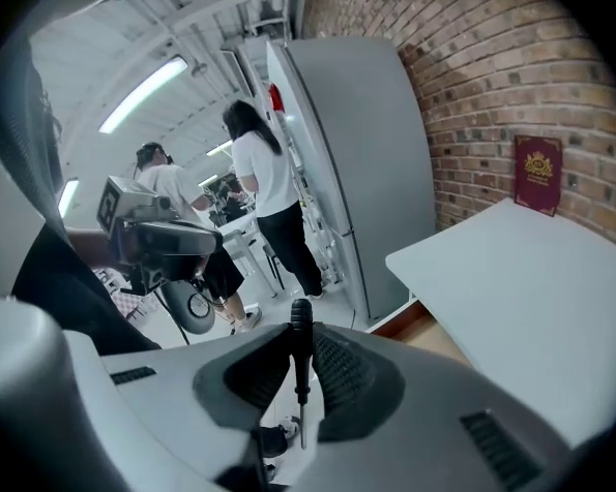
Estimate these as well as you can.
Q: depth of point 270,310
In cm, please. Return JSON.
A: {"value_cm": 137}
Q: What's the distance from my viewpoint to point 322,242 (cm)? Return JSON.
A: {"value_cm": 123}
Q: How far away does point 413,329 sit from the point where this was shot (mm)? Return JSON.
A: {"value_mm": 391}
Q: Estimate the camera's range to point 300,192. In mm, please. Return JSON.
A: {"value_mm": 1068}
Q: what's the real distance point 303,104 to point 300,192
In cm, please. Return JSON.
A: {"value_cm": 64}
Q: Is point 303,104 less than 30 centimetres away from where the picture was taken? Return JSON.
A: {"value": false}
